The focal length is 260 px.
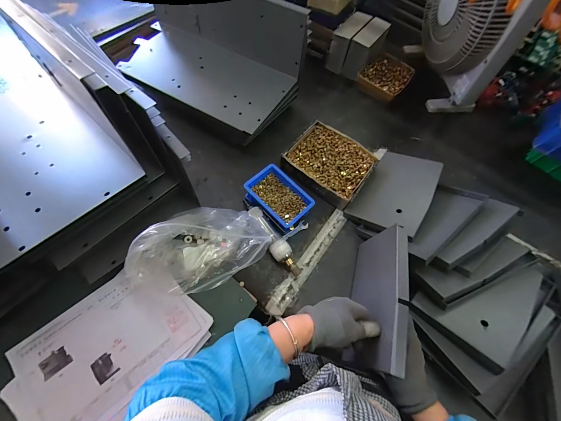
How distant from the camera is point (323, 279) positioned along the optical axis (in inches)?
22.63

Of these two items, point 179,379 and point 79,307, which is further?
point 79,307

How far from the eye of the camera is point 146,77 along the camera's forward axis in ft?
2.330

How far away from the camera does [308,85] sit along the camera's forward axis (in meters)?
0.879

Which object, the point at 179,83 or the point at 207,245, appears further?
the point at 179,83

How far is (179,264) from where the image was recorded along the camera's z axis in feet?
1.667

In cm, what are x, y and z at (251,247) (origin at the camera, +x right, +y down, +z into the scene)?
(-6.0, 7.6, 53.0)

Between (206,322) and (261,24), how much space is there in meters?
0.761

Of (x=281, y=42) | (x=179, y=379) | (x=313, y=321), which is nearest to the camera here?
(x=179, y=379)

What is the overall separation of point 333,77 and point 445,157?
0.466m

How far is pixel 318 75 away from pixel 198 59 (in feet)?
1.345

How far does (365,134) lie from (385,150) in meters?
0.086

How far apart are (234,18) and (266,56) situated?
131 mm

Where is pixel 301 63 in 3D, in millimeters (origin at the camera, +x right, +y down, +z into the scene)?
(57, -412, 723)

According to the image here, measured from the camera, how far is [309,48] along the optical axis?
93.4 cm

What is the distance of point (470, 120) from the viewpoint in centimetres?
102.9

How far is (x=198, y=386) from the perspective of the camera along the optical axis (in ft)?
0.918

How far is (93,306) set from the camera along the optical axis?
500 mm

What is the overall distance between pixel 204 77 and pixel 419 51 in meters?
0.852

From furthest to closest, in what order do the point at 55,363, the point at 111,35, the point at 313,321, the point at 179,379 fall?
1. the point at 111,35
2. the point at 55,363
3. the point at 313,321
4. the point at 179,379

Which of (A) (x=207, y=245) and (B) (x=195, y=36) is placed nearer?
(A) (x=207, y=245)

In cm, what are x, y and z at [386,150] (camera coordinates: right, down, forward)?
(32.2, -18.4, 79.5)

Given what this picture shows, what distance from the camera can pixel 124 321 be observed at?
1.623 feet
